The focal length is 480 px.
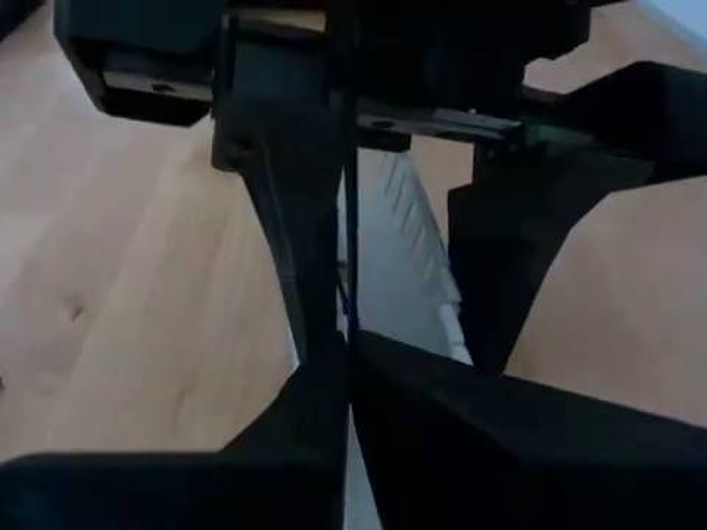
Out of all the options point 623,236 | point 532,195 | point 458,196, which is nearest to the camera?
point 532,195

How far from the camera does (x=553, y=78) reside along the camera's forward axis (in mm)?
331

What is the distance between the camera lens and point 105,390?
0.547 ft

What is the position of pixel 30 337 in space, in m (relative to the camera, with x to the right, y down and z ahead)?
(-0.130, 0.029, 0.179)

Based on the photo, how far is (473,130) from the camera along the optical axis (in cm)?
14.8

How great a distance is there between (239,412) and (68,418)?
2.39 inches

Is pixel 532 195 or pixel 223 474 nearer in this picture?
pixel 223 474

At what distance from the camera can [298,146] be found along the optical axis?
116 mm

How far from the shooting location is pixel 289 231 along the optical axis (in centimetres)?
11.9

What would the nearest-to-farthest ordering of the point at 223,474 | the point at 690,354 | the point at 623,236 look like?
the point at 223,474
the point at 690,354
the point at 623,236

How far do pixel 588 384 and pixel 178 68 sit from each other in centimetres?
17.3

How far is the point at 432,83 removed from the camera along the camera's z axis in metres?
0.125

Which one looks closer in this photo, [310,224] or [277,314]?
[310,224]

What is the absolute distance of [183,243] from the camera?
217 millimetres

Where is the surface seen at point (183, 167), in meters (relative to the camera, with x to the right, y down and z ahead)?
(-0.093, -0.054, 0.254)

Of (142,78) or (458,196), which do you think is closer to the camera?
(142,78)

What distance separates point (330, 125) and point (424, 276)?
6.2cm

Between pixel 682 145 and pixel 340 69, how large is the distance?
0.095m

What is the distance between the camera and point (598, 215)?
0.804 feet

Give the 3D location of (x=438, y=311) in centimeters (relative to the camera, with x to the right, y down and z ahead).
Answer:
(2.5, 1.4, 14.9)

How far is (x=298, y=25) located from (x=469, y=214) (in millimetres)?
83

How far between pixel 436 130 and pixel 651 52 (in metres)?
0.303

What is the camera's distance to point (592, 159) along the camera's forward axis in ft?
0.455
